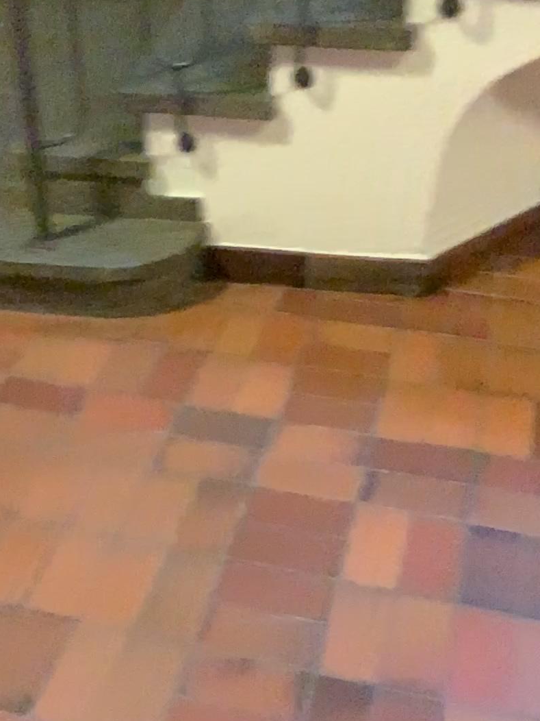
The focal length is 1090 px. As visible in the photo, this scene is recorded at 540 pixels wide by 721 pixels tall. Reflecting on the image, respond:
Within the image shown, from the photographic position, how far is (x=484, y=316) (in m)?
2.58

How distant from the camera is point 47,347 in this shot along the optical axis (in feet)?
8.06

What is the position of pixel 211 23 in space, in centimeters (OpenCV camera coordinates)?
(-16, -91, 293)

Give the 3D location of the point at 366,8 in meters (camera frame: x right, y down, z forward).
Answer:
(0.22, -0.80, 2.50)

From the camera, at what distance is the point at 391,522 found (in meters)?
2.01

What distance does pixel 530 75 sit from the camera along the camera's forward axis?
8.30 feet

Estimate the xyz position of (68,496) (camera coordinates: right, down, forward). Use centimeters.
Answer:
(-38, 26, 205)

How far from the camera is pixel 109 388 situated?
2.34 metres

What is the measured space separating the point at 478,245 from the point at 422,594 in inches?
49.4

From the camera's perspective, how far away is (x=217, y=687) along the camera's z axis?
1699 millimetres

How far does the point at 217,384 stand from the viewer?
2354mm

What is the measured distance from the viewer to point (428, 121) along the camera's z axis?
2.43 m

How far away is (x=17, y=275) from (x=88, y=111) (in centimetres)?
52

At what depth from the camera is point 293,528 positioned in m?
2.00

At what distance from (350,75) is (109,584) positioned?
3.99 feet

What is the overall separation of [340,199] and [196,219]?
35 cm
